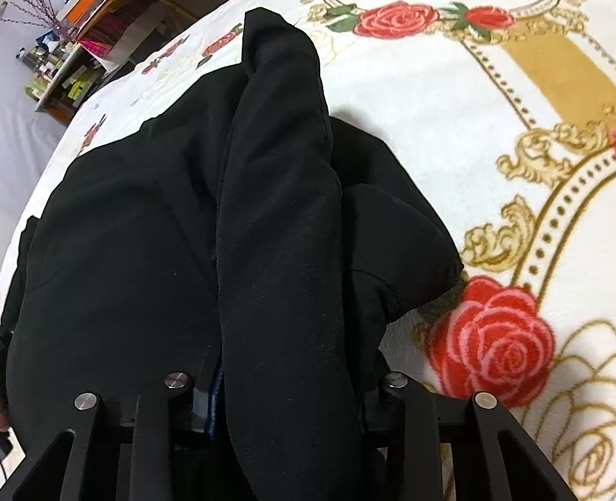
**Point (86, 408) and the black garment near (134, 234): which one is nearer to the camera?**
That would be point (86, 408).

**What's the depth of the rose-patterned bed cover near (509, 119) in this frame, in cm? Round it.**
I'd estimate 15 centimeters.

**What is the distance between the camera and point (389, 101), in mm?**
I'd estimate 202 millimeters.

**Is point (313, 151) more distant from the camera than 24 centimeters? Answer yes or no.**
No.

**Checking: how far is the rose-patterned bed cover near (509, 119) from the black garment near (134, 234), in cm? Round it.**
They're about 25 centimeters apart.

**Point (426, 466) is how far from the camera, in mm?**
It's roughly 50 millimeters from the lens.

